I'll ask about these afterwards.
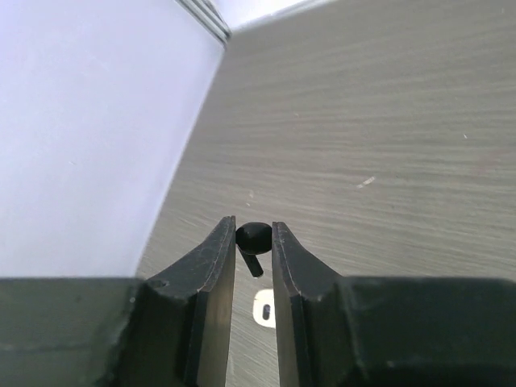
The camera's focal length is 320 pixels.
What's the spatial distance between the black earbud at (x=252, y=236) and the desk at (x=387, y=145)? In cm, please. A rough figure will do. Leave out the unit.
30

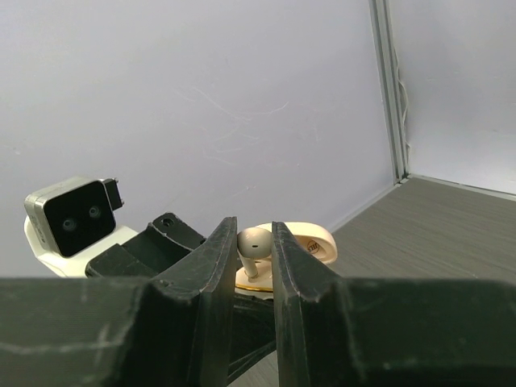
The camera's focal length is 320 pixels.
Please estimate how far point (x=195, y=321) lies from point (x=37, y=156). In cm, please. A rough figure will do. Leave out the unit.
54

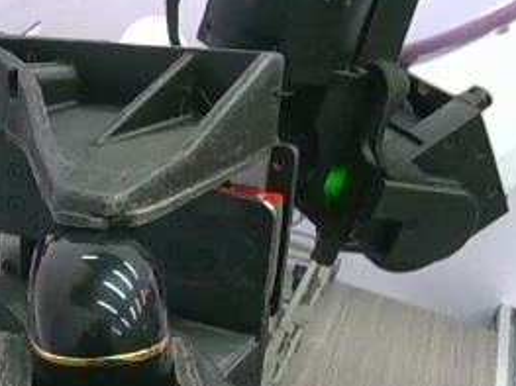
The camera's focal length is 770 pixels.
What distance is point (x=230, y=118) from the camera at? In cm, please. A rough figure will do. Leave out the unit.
17

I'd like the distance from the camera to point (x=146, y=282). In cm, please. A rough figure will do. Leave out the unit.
12

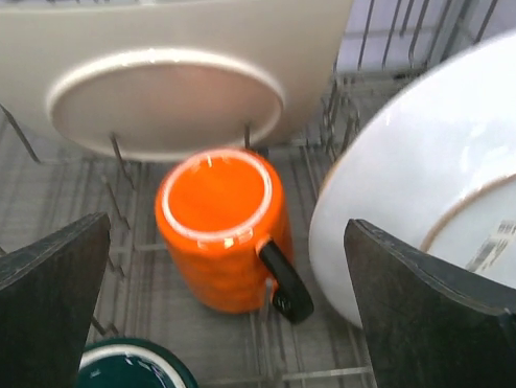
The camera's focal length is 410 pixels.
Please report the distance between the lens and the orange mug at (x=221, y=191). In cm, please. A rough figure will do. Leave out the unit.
26

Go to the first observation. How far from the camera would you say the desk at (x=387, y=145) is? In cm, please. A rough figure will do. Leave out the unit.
38

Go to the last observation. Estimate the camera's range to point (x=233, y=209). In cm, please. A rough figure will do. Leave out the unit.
25

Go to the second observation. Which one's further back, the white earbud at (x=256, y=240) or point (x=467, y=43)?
point (x=467, y=43)

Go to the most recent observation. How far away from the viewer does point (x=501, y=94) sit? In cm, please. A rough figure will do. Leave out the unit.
17

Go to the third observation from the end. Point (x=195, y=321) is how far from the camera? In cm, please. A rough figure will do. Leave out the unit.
5

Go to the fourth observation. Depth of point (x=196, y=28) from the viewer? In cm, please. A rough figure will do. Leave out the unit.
20

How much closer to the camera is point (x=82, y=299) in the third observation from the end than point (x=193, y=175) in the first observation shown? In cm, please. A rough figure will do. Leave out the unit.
59

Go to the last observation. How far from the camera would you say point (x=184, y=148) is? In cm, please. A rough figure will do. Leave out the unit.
34

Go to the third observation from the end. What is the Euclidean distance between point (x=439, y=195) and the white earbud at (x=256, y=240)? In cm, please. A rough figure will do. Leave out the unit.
71

